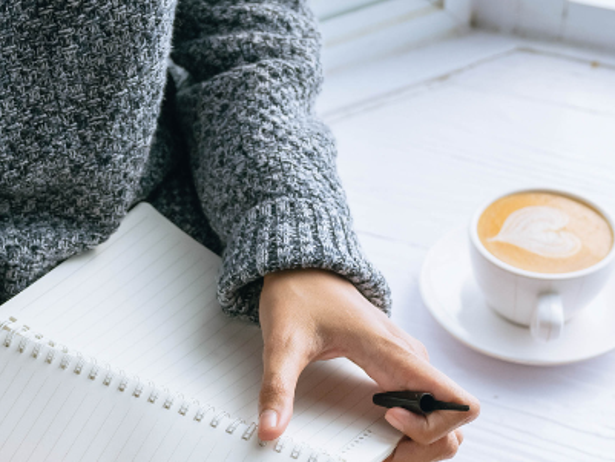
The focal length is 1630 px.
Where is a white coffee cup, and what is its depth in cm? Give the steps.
Location: (539, 287)
Edges: (473, 272), (606, 283)
Size in the image = √((606 − 473)² + (283 − 272)²) = 133 px
Actual size ≈ 9.0 cm
Depth = focal length × actual size / size in the image = 1630 × 9.0 / 133 = 110.3 cm
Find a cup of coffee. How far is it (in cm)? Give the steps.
Location: (542, 257)
Edges: (480, 289), (611, 220)
Size in the image = √((611 − 480)² + (289 − 220)²) = 148 px
Actual size ≈ 10.1 cm
Depth = focal length × actual size / size in the image = 1630 × 10.1 / 148 = 111.2 cm
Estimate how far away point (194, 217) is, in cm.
107.8
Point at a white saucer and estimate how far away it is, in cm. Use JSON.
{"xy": [516, 339], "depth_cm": 115.2}
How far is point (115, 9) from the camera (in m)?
0.949
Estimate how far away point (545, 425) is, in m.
1.130
